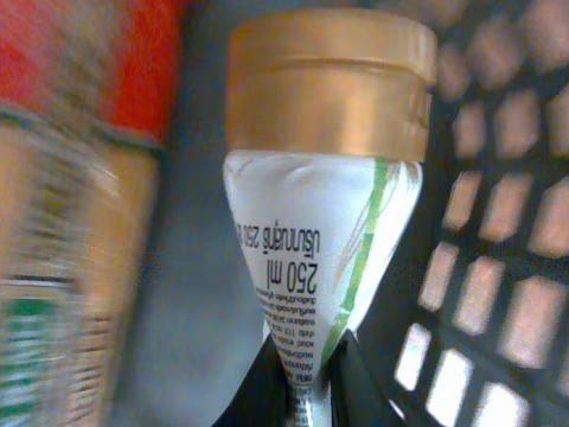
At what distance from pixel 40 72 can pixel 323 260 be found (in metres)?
0.10

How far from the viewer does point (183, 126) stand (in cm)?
15.4

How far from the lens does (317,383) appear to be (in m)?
0.08

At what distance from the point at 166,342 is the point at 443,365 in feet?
0.37

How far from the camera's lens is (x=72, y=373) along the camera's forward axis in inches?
5.59

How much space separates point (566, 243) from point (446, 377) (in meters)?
0.07

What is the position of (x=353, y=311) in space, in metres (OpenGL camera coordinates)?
(0.014, -0.020, -0.077)

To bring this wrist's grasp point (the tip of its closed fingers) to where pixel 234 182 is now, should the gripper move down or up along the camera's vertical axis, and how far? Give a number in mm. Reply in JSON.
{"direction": "up", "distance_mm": 40}

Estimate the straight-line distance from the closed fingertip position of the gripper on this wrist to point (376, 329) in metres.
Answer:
0.09

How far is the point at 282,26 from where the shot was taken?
0.07 metres

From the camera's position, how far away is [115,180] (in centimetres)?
13.7

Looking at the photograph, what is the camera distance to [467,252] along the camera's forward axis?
0.14 metres

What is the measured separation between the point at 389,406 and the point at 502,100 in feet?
0.36

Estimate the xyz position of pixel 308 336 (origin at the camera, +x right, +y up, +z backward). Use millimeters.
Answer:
(5, -24, -75)

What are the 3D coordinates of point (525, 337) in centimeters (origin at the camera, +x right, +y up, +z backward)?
(7.5, -3.8, -11.3)

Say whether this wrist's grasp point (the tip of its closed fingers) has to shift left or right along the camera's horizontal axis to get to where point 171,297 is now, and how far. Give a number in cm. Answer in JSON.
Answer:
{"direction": "left", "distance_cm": 5.3}

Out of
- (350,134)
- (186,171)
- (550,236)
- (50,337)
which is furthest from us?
(186,171)

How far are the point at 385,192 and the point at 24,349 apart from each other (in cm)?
12.9

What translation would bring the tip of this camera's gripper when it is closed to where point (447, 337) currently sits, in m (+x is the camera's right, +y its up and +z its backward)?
(0.056, -0.014, -0.048)

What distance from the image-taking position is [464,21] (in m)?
0.12

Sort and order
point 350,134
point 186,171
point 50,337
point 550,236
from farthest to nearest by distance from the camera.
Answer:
point 186,171
point 50,337
point 550,236
point 350,134

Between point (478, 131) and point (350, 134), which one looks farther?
point (478, 131)

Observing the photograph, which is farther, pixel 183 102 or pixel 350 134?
pixel 183 102

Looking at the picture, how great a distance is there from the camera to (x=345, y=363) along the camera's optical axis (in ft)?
0.25

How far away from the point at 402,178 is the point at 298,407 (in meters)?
0.05

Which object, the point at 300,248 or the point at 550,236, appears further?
the point at 550,236

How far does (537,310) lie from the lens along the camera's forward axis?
11.1cm
